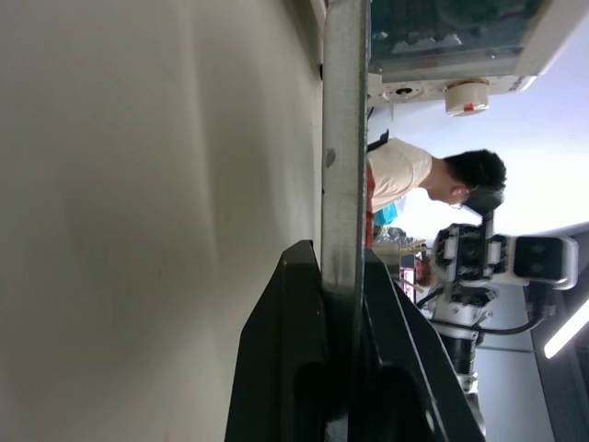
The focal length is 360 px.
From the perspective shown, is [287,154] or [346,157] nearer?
[346,157]

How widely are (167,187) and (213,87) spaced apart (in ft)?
0.154

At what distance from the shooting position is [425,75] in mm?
329

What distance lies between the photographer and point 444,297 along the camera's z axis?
1.308ft

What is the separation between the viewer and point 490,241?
0.360m

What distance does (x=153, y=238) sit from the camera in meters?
0.106

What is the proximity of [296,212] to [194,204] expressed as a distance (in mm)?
118

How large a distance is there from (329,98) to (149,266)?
0.072 metres

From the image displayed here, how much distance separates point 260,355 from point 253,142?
126mm

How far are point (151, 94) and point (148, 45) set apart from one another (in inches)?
0.54

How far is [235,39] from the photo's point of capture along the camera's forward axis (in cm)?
15.2

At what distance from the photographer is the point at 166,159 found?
11.3cm

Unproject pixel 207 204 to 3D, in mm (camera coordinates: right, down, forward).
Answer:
(-32, -6, 135)

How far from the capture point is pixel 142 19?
0.102 meters

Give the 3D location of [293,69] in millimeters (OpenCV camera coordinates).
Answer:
(-1, -95, 226)

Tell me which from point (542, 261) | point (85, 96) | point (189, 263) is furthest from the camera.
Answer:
point (542, 261)

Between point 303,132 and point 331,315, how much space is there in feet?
0.661

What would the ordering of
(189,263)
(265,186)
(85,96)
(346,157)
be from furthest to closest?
1. (265,186)
2. (189,263)
3. (85,96)
4. (346,157)

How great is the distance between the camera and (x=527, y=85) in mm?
331

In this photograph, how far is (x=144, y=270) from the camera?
0.102 m

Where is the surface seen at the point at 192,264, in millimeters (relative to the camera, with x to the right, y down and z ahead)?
(-35, 15, 126)

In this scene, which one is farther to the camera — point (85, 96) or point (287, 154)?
point (287, 154)

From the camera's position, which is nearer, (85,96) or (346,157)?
(346,157)
